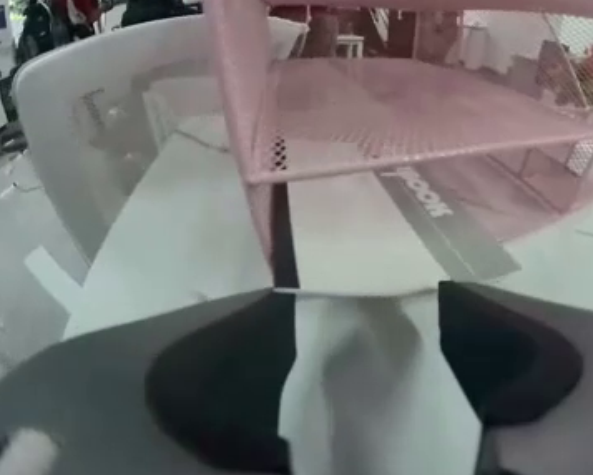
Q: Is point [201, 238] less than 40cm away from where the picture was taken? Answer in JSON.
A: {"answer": true}
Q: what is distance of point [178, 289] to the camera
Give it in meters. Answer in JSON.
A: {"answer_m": 0.147}
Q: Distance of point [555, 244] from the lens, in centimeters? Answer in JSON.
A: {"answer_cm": 12.5}
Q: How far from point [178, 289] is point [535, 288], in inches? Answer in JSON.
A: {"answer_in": 8.3}
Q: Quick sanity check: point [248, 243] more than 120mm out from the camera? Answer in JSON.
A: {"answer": true}
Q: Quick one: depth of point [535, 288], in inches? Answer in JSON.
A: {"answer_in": 4.6}
